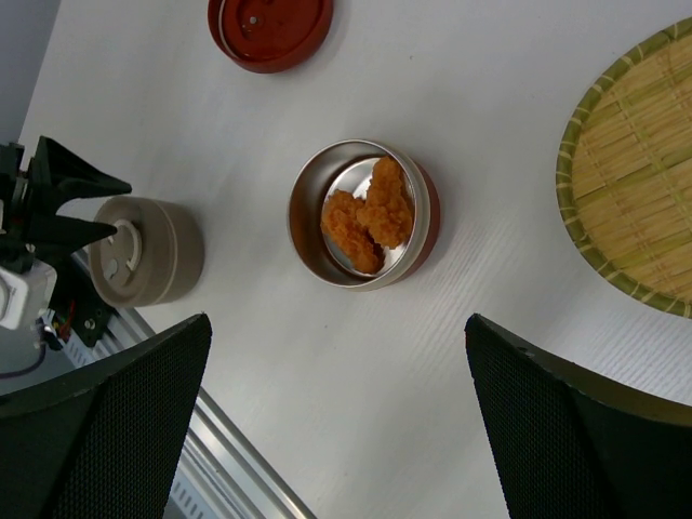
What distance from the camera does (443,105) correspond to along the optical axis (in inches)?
13.09

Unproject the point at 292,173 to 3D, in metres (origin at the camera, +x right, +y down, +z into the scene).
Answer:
(-0.051, -0.085, 0.403)

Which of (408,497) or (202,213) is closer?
(408,497)

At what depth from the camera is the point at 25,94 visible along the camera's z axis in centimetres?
67.7

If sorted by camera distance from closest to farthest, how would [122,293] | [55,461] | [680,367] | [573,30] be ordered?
1. [55,461]
2. [680,367]
3. [573,30]
4. [122,293]

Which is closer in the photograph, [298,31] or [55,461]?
[55,461]

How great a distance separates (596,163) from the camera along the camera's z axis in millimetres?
271

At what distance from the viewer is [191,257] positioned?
0.44 metres

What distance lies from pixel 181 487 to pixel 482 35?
1.789ft

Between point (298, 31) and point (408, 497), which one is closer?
point (408, 497)

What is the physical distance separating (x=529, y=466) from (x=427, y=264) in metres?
0.25

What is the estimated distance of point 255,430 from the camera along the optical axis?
1.411ft

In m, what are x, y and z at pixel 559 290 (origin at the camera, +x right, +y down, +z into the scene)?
(0.149, 0.019, 0.294)

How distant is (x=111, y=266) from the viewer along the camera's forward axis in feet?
1.43

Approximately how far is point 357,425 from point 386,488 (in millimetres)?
57

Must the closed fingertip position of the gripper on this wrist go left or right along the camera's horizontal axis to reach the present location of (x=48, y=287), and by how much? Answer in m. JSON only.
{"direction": "left", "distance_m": 0.192}

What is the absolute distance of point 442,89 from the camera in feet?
1.09

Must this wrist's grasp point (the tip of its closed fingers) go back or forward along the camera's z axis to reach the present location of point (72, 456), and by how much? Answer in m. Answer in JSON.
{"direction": "back", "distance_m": 0.076}

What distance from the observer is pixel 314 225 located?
0.36 meters

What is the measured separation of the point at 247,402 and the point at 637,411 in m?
0.41

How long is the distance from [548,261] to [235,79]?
348 mm

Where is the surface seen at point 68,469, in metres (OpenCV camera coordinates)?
(-0.047, 0.035, 0.072)

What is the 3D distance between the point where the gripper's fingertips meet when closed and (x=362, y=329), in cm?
22.4

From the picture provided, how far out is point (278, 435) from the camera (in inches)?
16.39

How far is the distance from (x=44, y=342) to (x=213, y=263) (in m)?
0.35

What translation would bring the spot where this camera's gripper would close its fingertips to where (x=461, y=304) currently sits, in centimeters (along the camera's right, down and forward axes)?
(9.3, 1.2, 17.9)

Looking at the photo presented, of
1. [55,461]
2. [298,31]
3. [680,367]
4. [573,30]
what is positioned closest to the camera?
[55,461]
